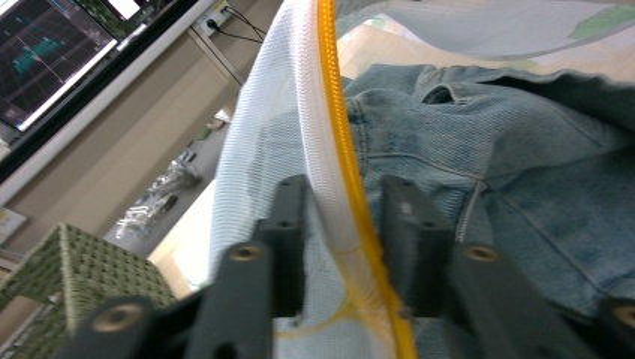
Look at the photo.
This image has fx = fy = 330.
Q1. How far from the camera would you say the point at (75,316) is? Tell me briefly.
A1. Looks like 20.4 centimeters.

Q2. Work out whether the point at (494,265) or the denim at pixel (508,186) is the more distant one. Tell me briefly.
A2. My answer is the denim at pixel (508,186).

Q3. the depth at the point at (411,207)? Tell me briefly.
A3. It's about 8.3 centimeters away.

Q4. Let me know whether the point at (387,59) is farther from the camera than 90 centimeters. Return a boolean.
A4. false

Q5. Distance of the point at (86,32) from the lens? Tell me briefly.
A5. It's 151.3 centimeters away.

